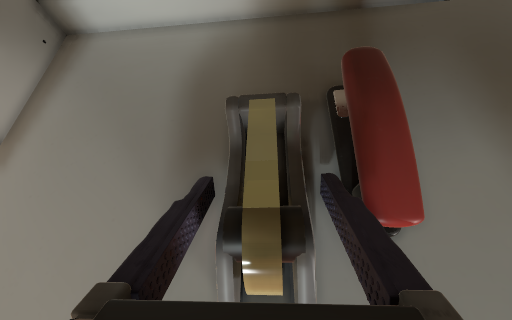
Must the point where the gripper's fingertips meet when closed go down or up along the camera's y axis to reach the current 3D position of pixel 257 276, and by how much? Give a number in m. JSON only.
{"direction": "down", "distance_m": 0.038}

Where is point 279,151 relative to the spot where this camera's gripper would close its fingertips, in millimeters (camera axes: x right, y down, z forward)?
(12, -26, 13)

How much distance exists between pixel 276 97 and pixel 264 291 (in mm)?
126

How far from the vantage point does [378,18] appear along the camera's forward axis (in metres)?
0.276

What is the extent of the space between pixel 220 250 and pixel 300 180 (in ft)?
0.230

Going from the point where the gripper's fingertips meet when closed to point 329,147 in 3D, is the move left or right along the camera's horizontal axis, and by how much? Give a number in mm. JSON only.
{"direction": "right", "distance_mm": 60}

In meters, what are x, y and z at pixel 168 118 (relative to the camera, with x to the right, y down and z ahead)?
(-0.095, -0.045, 0.235)

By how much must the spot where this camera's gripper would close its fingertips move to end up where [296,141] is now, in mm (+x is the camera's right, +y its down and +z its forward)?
(24, -34, 3)

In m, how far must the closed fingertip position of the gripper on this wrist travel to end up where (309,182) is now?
0.044

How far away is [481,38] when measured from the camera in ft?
0.802

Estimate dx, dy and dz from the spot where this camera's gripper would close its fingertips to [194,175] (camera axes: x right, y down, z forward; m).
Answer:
(-0.065, -0.005, 0.035)

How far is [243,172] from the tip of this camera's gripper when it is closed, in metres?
0.020

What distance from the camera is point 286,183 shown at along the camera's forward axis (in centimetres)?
16.8

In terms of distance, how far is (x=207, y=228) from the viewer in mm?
180

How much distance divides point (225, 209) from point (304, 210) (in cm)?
5.0

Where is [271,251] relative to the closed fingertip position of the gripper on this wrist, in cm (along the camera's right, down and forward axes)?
(-0.1, 2.4, -6.4)

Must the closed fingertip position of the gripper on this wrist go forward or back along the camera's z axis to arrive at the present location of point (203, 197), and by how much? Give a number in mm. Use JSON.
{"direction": "back", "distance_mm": 25}

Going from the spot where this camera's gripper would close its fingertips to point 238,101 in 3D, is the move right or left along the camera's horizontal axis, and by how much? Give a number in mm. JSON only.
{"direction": "left", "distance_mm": 21}

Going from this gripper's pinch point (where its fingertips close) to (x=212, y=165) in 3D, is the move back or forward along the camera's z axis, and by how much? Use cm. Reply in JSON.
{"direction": "forward", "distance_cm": 3.8}

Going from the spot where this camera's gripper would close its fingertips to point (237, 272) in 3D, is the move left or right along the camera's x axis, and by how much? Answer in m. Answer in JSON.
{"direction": "left", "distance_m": 0.019}
